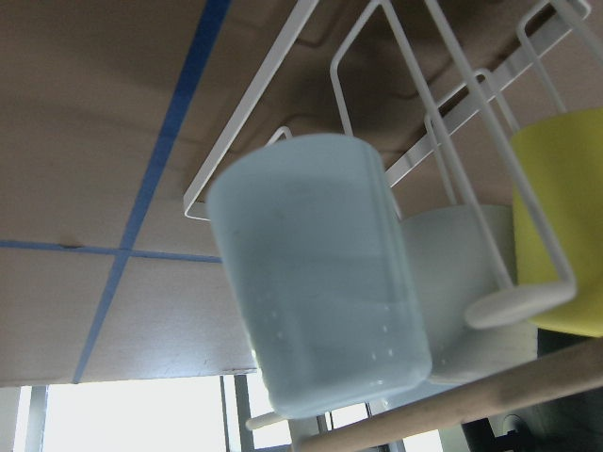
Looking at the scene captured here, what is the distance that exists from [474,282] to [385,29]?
0.424 ft

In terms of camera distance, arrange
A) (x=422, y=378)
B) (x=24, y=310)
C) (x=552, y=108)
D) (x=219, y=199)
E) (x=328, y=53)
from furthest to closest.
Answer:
(x=24, y=310) > (x=552, y=108) > (x=328, y=53) > (x=219, y=199) > (x=422, y=378)

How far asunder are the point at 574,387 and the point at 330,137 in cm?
11.2

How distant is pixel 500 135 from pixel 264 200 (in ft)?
0.250

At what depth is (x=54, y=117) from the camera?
226 mm

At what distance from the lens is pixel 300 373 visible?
0.133 metres

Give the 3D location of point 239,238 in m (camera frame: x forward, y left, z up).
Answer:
(0.152, 0.022, -0.005)

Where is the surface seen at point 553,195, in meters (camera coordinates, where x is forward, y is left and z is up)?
(0.169, -0.097, 0.011)

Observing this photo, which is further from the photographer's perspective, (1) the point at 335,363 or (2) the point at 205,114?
(2) the point at 205,114

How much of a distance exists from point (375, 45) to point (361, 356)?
16.1 centimetres

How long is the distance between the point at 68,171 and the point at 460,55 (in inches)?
8.95

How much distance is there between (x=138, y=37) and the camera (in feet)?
0.644

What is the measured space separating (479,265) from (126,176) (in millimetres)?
211

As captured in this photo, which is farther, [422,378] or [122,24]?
[122,24]

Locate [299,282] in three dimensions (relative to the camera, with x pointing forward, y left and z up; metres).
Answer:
(0.138, 0.001, -0.019)

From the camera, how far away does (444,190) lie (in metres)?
0.357

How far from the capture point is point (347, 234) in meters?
0.142

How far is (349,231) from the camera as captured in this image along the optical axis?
0.468 feet

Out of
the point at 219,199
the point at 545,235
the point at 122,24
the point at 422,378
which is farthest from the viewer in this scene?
the point at 122,24

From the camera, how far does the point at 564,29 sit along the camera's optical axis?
0.725 feet

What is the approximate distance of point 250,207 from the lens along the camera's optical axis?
0.489 feet

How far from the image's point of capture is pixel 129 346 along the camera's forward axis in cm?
54.1

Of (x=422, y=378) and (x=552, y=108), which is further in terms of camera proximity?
(x=552, y=108)
